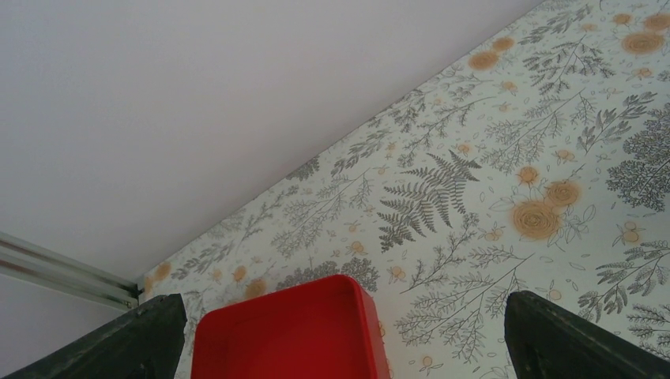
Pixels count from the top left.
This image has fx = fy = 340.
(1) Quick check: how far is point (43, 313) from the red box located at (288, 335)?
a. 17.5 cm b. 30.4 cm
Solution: b. 30.4 cm
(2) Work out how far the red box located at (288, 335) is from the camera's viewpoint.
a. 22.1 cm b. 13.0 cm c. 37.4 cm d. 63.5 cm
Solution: c. 37.4 cm
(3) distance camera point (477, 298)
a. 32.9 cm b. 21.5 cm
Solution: a. 32.9 cm
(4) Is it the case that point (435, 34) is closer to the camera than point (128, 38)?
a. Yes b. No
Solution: b. No
